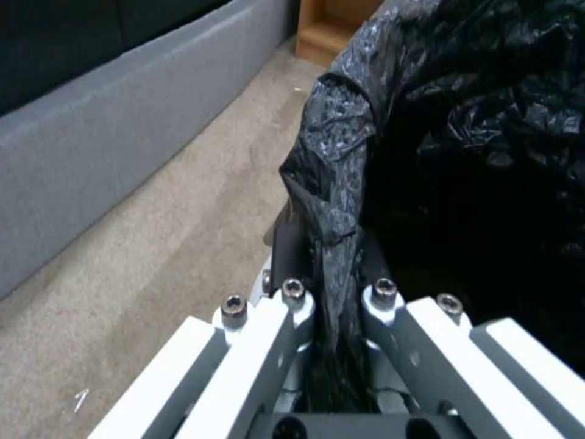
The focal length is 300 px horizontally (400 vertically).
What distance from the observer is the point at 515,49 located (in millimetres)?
153

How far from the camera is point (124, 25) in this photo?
48.5 cm

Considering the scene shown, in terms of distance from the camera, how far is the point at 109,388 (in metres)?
0.385

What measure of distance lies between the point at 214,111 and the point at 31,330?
49.9cm

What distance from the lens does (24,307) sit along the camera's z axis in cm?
42.3

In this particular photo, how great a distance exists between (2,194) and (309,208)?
461 millimetres

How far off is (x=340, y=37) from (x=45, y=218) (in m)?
0.982

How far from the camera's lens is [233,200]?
0.616 metres

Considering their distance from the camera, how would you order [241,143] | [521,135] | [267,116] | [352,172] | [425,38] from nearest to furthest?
[352,172] < [425,38] < [521,135] < [241,143] < [267,116]

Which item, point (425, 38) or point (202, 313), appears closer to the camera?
point (425, 38)

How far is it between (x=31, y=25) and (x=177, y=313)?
0.336 meters

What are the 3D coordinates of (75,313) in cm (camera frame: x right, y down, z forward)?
(-31.6, 10.3, 43.0)

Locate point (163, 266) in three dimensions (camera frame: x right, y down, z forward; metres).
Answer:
(-0.217, 0.059, 0.500)

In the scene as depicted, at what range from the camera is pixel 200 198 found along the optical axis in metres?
0.602

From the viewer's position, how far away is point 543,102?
0.160 meters

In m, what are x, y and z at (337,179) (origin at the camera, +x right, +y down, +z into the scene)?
(0.016, -0.011, 0.109)

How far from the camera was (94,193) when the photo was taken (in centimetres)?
49.8

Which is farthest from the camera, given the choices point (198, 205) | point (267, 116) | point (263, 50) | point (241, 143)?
point (263, 50)

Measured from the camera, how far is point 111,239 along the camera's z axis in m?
0.511

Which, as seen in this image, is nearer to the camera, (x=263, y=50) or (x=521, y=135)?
(x=521, y=135)

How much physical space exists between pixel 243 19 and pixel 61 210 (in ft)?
1.801

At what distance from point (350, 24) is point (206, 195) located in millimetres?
883

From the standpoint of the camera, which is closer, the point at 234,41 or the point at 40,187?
the point at 40,187
